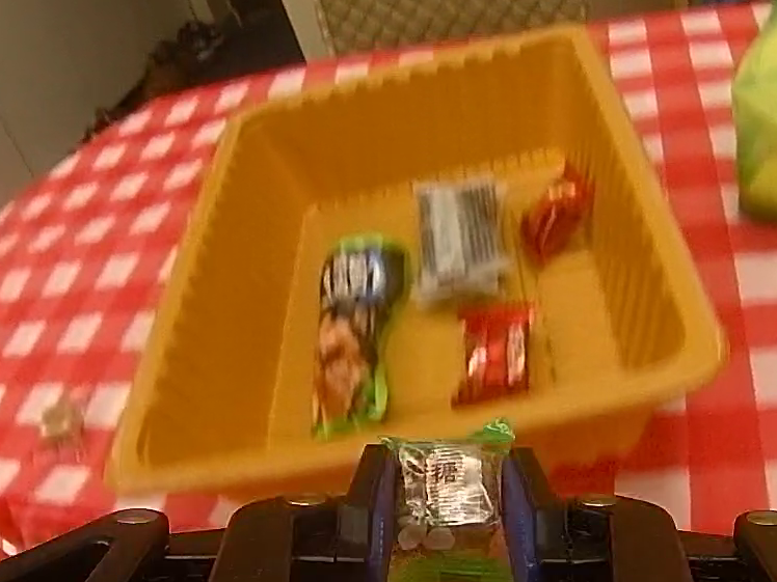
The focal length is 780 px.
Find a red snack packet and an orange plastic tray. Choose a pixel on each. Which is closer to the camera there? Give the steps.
Red snack packet: pixel (499, 332), depth ≈ 32.7 cm
Orange plastic tray: pixel (314, 168), depth ≈ 45.8 cm
Depths: 32.7 < 45.8
Closer: red snack packet
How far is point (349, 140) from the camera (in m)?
0.45
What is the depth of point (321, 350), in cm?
33.4
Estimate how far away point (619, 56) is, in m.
0.52
